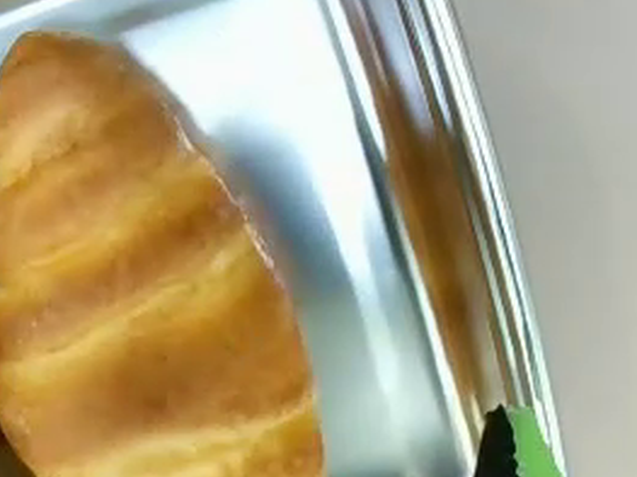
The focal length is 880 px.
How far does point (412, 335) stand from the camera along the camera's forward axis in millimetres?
211

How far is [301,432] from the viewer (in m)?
0.178

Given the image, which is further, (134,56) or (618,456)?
(618,456)

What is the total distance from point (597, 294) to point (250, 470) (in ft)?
0.327

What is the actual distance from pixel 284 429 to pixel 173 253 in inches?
1.68

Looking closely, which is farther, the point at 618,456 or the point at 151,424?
the point at 618,456

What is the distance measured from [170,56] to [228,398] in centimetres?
7.7

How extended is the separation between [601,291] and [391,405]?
2.37 inches

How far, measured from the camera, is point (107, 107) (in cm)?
16.8

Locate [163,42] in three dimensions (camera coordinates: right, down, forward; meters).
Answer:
(-0.034, -0.044, 0.189)

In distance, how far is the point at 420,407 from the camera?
21.6 cm

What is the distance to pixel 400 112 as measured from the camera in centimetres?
18.9

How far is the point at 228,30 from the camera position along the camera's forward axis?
191 millimetres

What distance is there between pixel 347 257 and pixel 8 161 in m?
0.081

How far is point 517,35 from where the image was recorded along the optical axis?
19.9 cm

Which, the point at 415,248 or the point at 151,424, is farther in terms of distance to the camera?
the point at 415,248

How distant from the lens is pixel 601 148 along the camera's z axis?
0.207 metres

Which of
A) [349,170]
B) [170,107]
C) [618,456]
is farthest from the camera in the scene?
[618,456]

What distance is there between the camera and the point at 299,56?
194mm

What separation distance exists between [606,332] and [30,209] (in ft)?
0.473

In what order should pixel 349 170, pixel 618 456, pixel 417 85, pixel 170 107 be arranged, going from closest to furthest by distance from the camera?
pixel 417 85 → pixel 170 107 → pixel 349 170 → pixel 618 456

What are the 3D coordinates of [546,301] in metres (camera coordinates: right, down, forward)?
(0.057, 0.016, 0.215)

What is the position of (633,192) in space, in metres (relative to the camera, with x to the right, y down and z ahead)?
(0.079, -0.011, 0.210)
